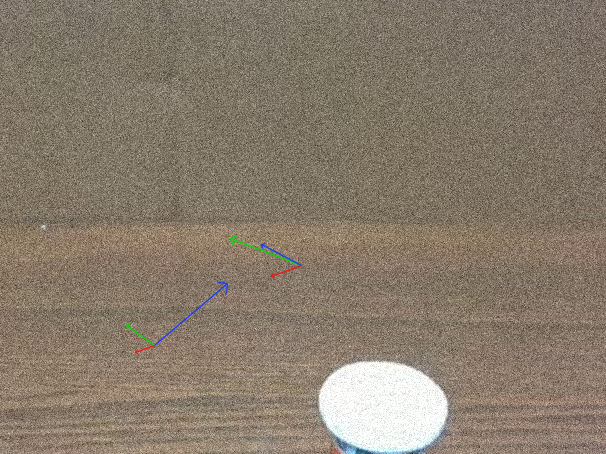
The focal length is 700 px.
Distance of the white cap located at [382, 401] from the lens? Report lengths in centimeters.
19.8 centimetres.
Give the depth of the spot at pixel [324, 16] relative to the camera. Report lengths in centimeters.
57.6 centimetres.
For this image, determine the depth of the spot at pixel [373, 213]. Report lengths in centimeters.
64.6 centimetres.
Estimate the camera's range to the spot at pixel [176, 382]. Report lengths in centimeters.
41.9 centimetres.
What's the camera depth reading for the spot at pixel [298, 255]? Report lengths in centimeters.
58.0 centimetres.
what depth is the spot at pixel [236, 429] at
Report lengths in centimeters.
38.1 centimetres.
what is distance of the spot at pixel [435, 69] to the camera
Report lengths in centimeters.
59.6 centimetres.
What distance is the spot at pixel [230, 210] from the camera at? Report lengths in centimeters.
64.3 centimetres.
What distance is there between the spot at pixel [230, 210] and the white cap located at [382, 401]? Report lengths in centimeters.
45.8 centimetres.
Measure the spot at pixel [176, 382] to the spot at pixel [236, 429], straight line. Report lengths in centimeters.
5.8 centimetres.
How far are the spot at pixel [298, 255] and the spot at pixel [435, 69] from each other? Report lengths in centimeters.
19.1 centimetres.
